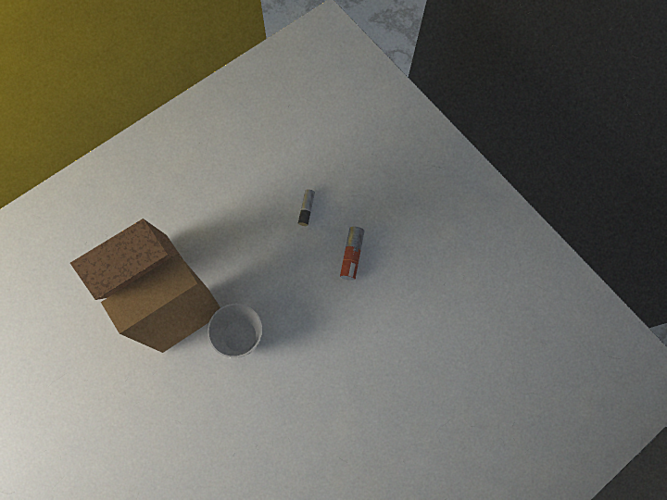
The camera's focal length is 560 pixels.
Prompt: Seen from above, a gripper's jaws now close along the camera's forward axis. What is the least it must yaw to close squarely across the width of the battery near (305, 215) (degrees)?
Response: 80 degrees

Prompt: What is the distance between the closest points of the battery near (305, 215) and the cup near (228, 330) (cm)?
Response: 14.0cm

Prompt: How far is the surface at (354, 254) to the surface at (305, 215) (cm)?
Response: 8.7cm

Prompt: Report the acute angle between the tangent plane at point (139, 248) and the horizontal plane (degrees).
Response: 18 degrees

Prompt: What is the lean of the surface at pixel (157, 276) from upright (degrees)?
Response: 90 degrees

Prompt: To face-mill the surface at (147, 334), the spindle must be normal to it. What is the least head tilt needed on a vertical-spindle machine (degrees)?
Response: 90 degrees

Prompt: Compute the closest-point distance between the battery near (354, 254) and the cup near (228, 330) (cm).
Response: 12.1cm

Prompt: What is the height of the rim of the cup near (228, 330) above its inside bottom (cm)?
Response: 4.5cm

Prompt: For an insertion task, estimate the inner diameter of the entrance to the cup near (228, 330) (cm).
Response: 6.2cm

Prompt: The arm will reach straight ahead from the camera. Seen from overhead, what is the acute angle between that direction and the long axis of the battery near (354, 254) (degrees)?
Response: 8 degrees

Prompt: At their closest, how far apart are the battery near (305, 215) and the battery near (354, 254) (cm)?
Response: 5.6cm

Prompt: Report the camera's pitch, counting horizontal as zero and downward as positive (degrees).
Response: 73 degrees

